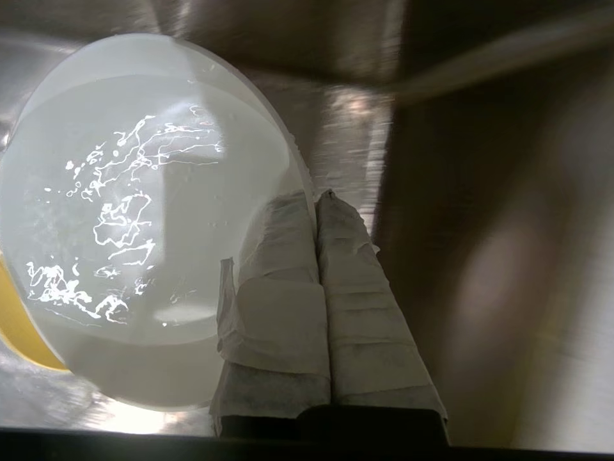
Question: in the picture how much farther away pixel [511, 194] is than pixel [582, 77]
[mm] Reply in plain English.
Answer: It's 41 mm deeper.

